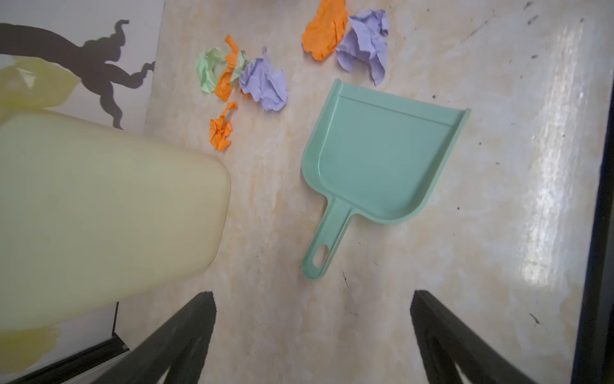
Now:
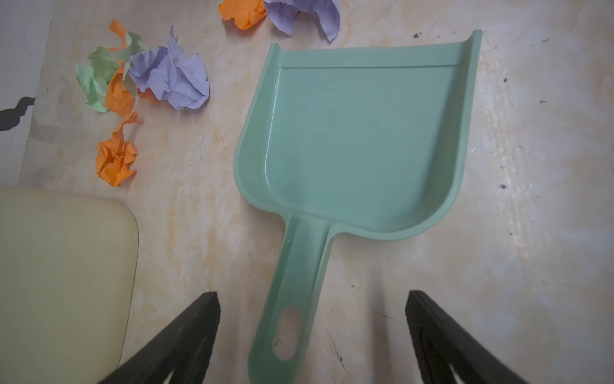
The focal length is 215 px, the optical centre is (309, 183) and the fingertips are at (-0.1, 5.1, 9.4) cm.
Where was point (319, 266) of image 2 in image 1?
[342, 228]
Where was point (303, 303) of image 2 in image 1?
[330, 245]
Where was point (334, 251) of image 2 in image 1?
[352, 222]
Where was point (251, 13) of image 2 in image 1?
[324, 50]
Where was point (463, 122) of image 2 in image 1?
[441, 167]
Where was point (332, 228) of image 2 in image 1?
[353, 210]
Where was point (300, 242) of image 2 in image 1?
[334, 213]
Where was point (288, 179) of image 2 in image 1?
[332, 172]
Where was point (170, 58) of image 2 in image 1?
[262, 68]
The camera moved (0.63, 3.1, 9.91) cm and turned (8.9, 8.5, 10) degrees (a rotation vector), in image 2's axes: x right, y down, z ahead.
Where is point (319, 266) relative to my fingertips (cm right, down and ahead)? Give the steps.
Match in image 1: (342, 228)
Lens distortion: small
With the camera's turn undone = (342, 228) rotated by (-8.9, -8.5, -10) degrees = (321, 259)
Shift in y = 259 - 266 = -7 px, too small to triangulate
Depth ≈ 12.1 cm
Right of the camera ≈ 0.6 cm
Down from the camera ≈ 4.3 cm
Offset = (right, down, depth) - fingertips = (0.6, 4.3, 12.1) - (-0.1, 5.1, 9.4) = (0.7, -0.8, 2.7) cm
Between the fingers? no
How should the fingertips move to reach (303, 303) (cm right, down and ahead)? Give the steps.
Match in image 1: (330, 245)
Lens distortion: small
With the camera's turn undone = (330, 245) rotated by (-8.9, -8.5, -10) degrees = (312, 280)
Shift in y = 280 - 303 = -23 px
Pixels from centre = 280 - 183 = 97 px
Depth = (focal length × move down - pixels from centre × move ahead) / shift = (215 × 3.1 - 97 × 9.91) / (-23) = (666.5 - 961.27) / (-23) = -294.77 / (-23) = 12.8 cm
Right of the camera ≈ -0.4 cm
Down from the camera ≈ 6.7 cm
Offset = (right, down, depth) - fingertips = (-0.4, 6.7, 12.8) - (-0.1, 5.1, 9.4) = (-0.3, 1.6, 3.4) cm
Between the fingers? no
